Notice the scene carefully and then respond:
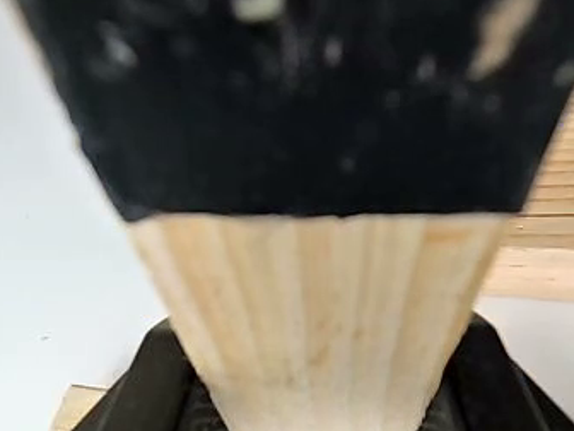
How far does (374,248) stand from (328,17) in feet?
0.069

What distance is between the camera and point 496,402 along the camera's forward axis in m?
0.060

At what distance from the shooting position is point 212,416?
0.067 meters

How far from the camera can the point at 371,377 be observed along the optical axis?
6.0 cm

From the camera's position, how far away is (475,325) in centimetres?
7.3

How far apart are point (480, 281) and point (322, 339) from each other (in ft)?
0.058

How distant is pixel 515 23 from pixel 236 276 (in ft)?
0.102

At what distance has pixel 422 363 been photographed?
0.058 metres

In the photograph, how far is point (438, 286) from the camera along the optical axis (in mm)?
50

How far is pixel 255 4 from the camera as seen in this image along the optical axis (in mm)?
33

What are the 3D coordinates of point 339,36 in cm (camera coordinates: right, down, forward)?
(0.3, -1.1, 3.4)

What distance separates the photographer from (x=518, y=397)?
6.1 cm

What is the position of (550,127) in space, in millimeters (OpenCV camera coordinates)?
(20, -7, 39)

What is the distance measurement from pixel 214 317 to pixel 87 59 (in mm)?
28

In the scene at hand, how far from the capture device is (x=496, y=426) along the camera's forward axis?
0.057 meters

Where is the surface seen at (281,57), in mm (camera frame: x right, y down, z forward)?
(0, -10, 35)
